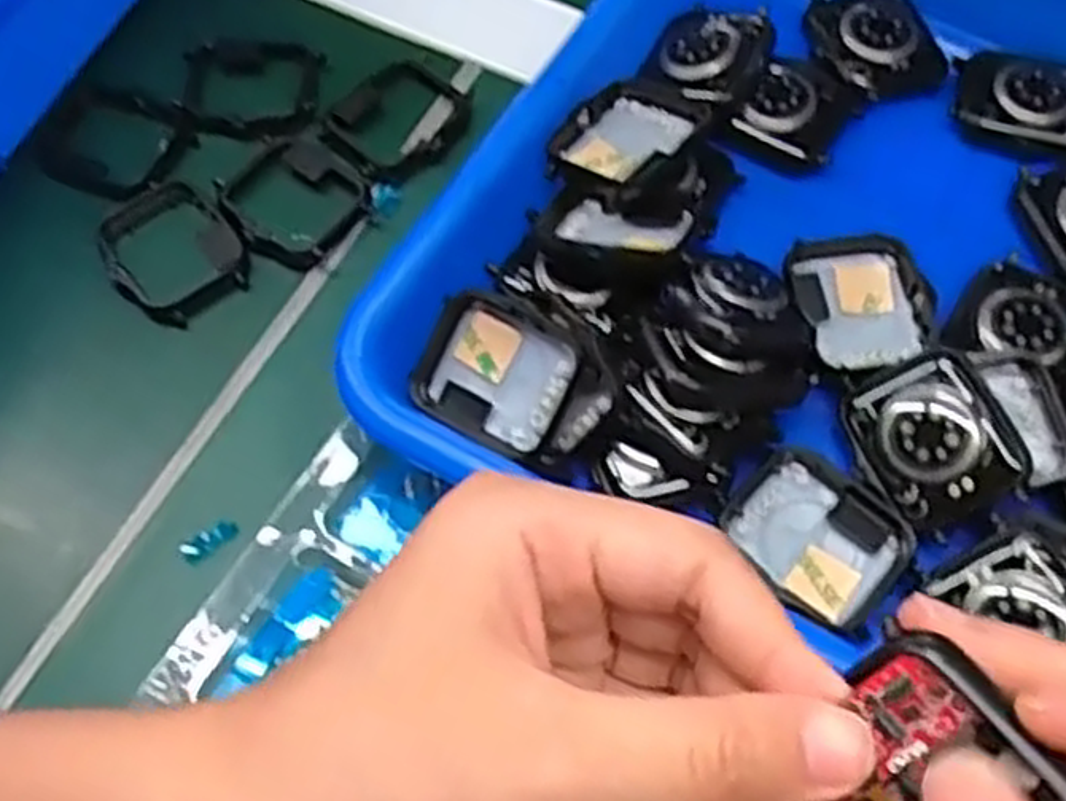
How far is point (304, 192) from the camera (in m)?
0.35
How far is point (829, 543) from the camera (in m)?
0.28
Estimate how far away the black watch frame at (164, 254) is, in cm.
35.3
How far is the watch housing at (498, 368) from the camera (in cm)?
29.6
